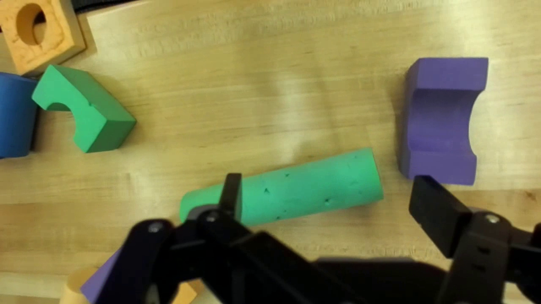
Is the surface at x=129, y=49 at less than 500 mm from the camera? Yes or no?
Yes.

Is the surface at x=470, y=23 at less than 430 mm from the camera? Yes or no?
Yes.

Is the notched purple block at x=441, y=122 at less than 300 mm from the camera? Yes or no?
Yes.

